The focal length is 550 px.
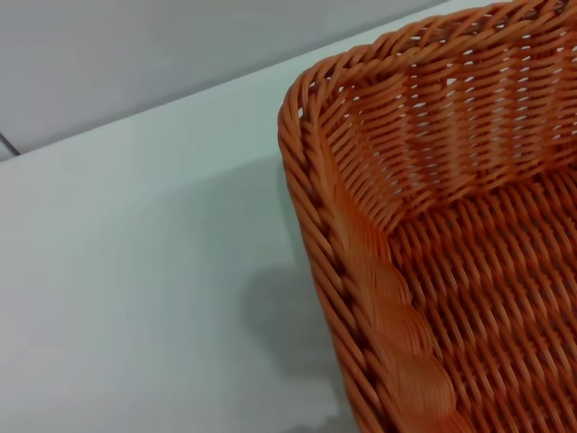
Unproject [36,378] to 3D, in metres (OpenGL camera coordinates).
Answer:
(-0.125, -0.081, -0.283)

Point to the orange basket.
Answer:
(432, 226)

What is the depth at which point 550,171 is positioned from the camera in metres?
0.287

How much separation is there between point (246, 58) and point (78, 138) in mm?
121

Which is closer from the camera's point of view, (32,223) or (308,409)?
(308,409)

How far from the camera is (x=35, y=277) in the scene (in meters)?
0.314

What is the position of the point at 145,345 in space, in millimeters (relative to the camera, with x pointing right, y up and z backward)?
(-70, -65, -281)

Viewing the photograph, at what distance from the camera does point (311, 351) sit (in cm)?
26.6

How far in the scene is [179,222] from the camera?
12.44 inches

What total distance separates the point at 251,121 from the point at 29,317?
0.170m

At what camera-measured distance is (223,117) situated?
0.351 meters

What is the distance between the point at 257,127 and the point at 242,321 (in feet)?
0.413

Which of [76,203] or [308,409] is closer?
[308,409]

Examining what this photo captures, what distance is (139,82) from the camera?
353mm

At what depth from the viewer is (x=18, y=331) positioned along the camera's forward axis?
0.298 m

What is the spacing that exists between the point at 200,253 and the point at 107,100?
12.9 centimetres

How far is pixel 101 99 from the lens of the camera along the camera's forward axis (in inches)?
13.95

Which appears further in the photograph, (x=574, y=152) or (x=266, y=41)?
(x=266, y=41)
